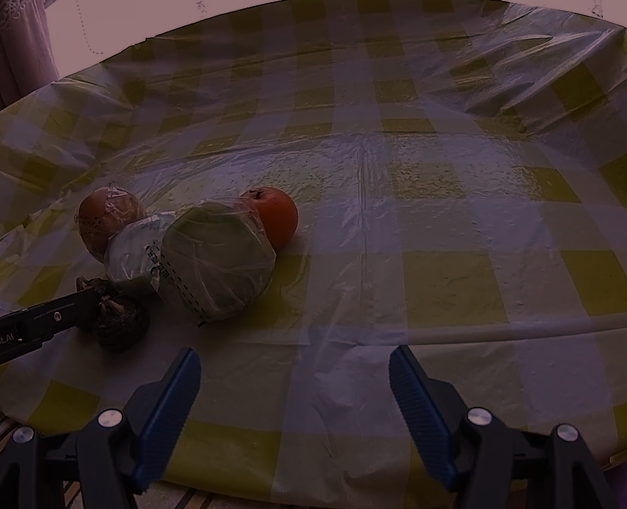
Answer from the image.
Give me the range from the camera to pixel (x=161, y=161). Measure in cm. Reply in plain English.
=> Somewhere near 37.5 centimeters.
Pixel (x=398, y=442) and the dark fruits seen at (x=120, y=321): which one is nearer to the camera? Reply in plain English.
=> Pixel (x=398, y=442).
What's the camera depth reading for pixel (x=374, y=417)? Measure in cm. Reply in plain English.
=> Its depth is about 12.9 centimeters.
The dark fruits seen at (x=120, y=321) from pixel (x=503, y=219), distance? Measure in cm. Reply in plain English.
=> My estimate is 25.9 centimeters.
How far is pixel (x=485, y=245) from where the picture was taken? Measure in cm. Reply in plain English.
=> Looks like 19.1 centimeters.
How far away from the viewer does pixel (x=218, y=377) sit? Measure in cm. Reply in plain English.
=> It's roughly 15.5 centimeters from the lens.
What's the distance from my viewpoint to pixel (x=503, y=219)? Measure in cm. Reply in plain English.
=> 20.6 centimeters from the camera.
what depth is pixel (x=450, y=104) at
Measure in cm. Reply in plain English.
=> 36.4 centimeters from the camera.
